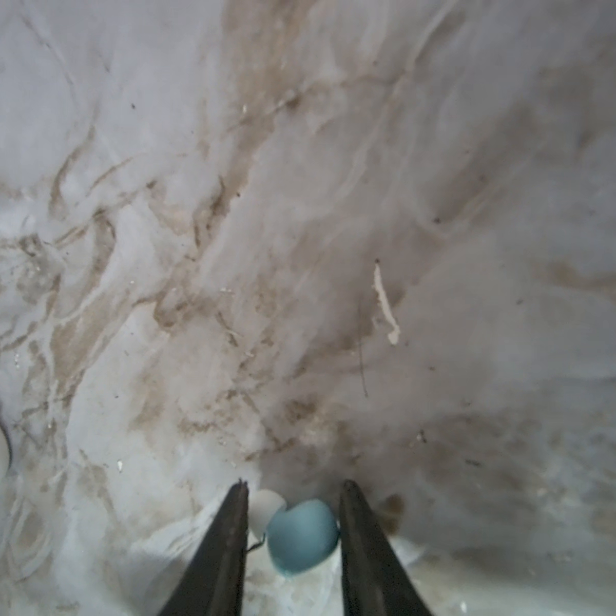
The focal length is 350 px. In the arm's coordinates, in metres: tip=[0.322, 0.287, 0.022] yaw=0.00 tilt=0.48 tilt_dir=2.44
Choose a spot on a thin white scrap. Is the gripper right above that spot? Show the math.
Thin white scrap: pixel (378, 278)
Spot straight below the gripper: (296, 502)
Offset right in the image ~ 0.019 m
Offset up in the image ~ 0.058 m
Image right, in the arm's axes = (cos(yaw), sin(yaw)) = (cos(0.00), sin(0.00)) = (1.000, 0.000)
Image up, in the arm's axes = (-sin(yaw), cos(yaw)) = (0.000, 1.000)
Move = offset right * image right + offset up * image up = 0.019 * (1.000, 0.000) + 0.058 * (0.000, 1.000) = (0.019, 0.058) m
Goal = tip + move = (0.322, 0.287) + (0.019, 0.058) = (0.341, 0.345) m
Distance to move = sqrt(0.019**2 + 0.058**2) = 0.061 m
Lined up (within 0.02 m)? 0.061 >= 0.02, so no
